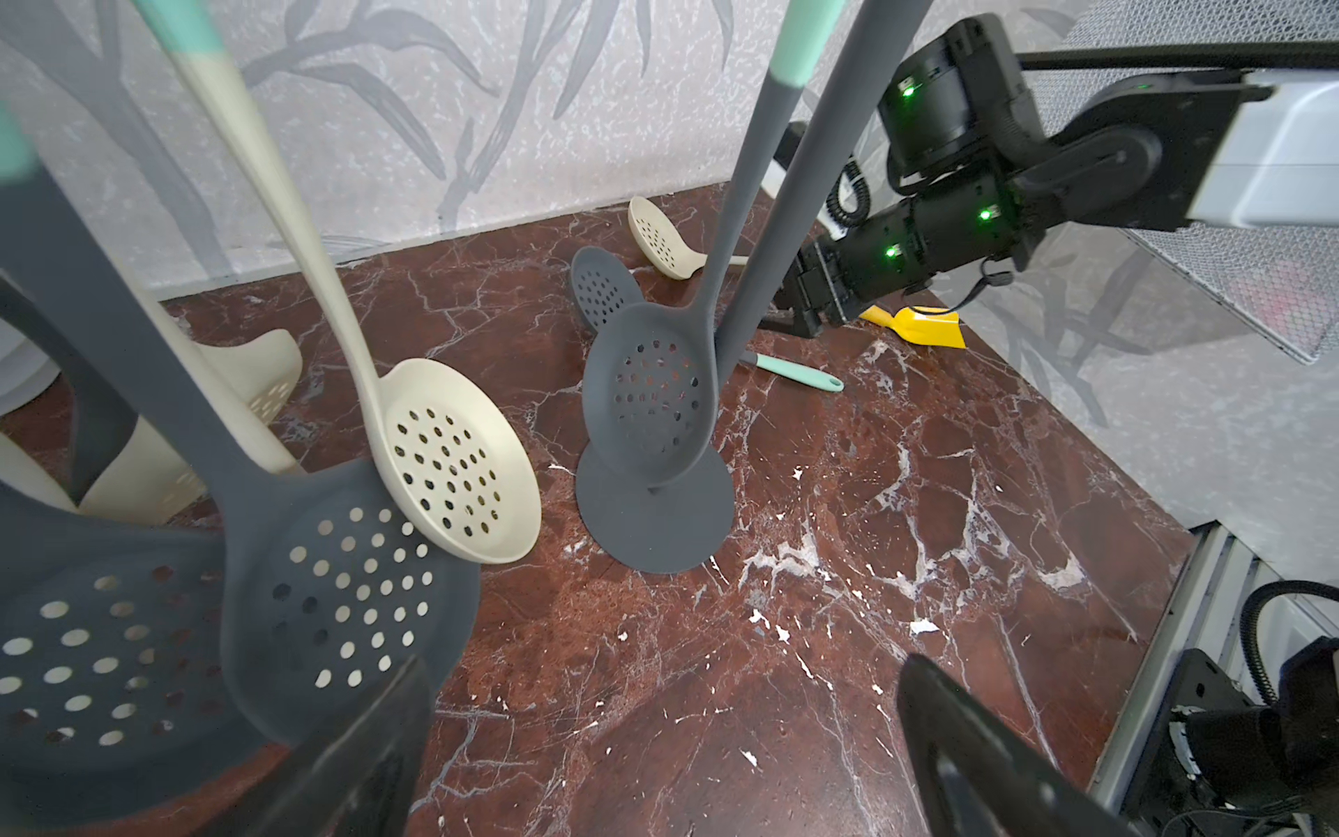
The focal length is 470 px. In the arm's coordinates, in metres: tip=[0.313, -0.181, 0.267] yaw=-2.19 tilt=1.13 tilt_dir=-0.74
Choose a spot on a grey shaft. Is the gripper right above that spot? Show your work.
Grey shaft: at (862, 65)
Spot straight below the gripper: (565, 758)
Offset right in the image: about 0.054 m
Offset up in the image: about 0.170 m
Image right, in the arm's axes = (cos(yaw), sin(yaw)) = (cos(-2.19), sin(-2.19)) = (-0.580, -0.814)
Image up, in the arm's axes = (-sin(yaw), cos(yaw)) = (0.814, -0.580)
Move = offset right * image right + offset up * image up = 0.054 * (-0.580, -0.814) + 0.170 * (0.814, -0.580) = (0.107, -0.143) m
Target = tip + move = (0.313, -0.181) + (0.107, -0.143) = (0.420, -0.324) m
Distance to move = sqrt(0.107^2 + (-0.143)^2) = 0.179 m
Lined up (within 0.02 m)? 0.179 >= 0.02, so no
